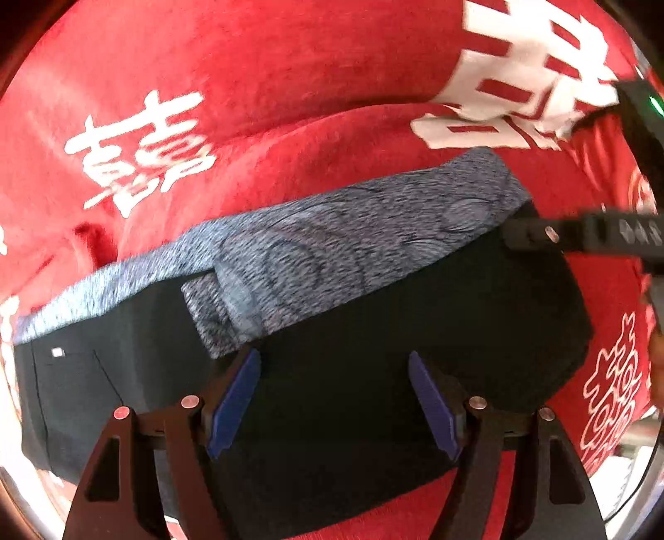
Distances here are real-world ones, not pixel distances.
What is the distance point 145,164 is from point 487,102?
0.35 meters

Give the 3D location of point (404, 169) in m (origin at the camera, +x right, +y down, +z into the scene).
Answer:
(0.056, -0.090, 0.186)

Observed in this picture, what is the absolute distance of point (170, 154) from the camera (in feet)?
0.58

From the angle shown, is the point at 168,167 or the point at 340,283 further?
the point at 168,167

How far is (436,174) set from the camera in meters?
0.14

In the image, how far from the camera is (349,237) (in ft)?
0.41

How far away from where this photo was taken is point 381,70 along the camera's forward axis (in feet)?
0.49

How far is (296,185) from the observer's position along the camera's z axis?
0.17 metres

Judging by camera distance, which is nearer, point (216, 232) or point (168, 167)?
point (216, 232)

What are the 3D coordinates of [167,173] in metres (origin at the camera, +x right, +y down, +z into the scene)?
(-0.173, -0.111, 0.204)

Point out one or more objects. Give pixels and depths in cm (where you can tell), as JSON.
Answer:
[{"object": "dark pants", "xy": [332, 332], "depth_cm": 13.3}, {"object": "red blanket", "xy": [270, 83], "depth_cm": 14.1}, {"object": "grey-blue patterned band", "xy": [332, 233]}]

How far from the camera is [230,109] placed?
6.03 inches

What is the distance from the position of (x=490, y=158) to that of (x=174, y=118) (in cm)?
23.4

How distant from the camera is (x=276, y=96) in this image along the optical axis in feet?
0.51

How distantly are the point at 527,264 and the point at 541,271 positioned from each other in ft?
0.04

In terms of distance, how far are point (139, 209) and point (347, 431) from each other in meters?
0.28

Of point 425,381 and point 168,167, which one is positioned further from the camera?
point 168,167

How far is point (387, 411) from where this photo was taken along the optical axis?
0.396ft
